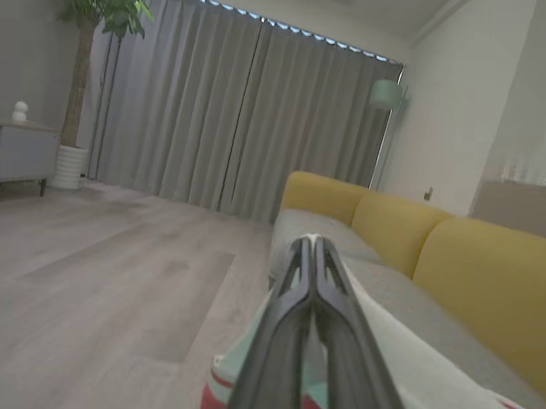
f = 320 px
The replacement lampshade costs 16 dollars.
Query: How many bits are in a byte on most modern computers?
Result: Eight
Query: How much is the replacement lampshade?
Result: 16 dollars
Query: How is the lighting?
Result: Dim and muted
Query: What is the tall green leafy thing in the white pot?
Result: A potted plant
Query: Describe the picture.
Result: A gripper points into a living room with a grey and yellow sofa, long grey curtains, a pale wood-look floor and a tall potted plant, with white, red and green fabric-like material close to the camera.
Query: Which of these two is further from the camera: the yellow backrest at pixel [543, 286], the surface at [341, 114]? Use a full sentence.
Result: When the yellow backrest at pixel [543, 286] and the surface at [341, 114] are compared by camera distance, the farther is the surface at [341, 114].
